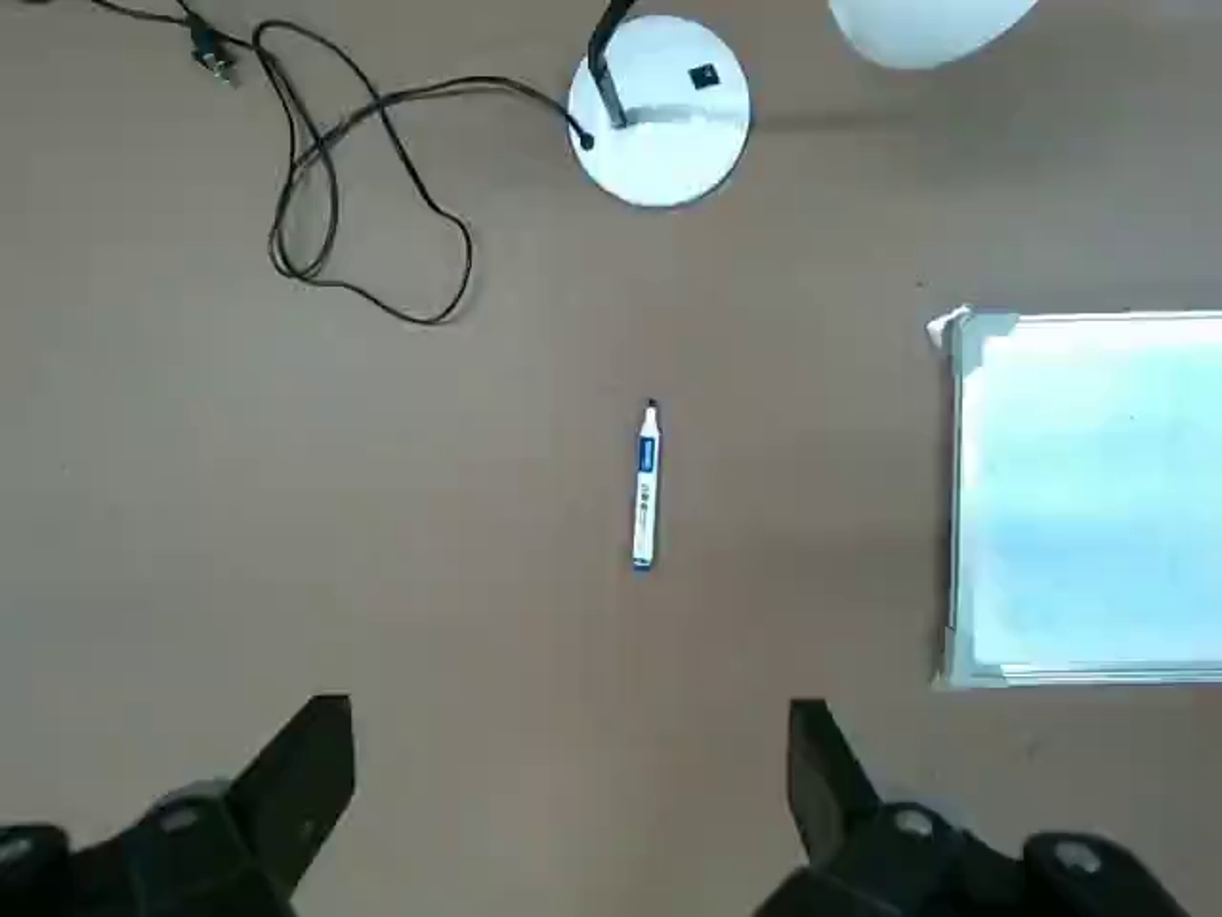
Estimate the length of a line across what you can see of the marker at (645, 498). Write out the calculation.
Physical size ≈ 13.8 cm
Edge pixels: (642, 570), (651, 400)
Apparent size = √((651 − 642)² + (570 − 400)²) = 170 px
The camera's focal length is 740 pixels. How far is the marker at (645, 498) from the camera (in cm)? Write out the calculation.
Depth = focal length × physical size ÷ apparent size = 740 × 13.8 ÷ 170 = 60.1 cm
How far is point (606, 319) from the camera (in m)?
0.591
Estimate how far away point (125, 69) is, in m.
0.589
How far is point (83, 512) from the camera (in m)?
0.625
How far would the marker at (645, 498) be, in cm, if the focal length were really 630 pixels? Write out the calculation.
Depth = focal length × physical size ÷ apparent size = 630 × 13.8 ÷ 170 = 51.1 cm
